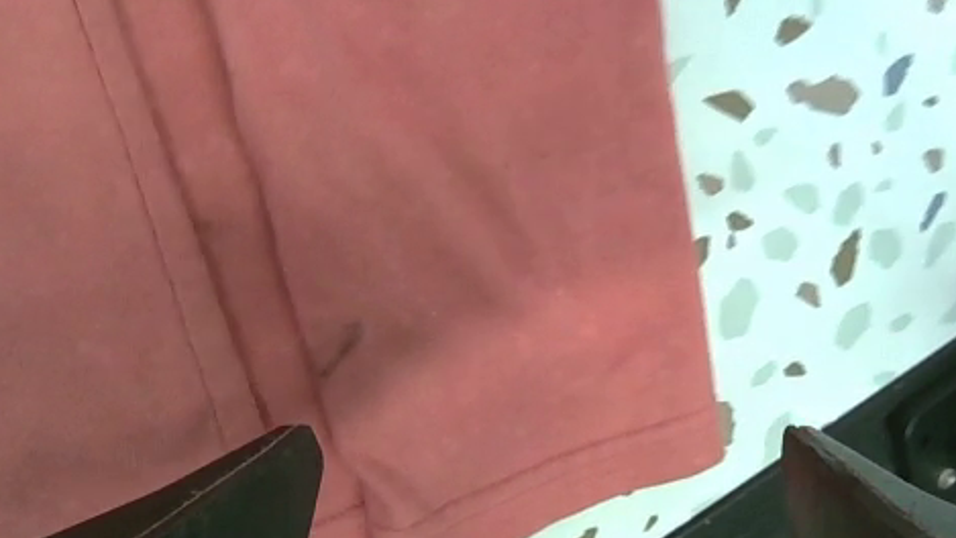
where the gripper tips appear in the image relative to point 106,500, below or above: above
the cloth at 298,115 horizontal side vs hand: left
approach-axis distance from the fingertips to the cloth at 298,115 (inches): 3
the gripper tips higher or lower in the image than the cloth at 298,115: lower
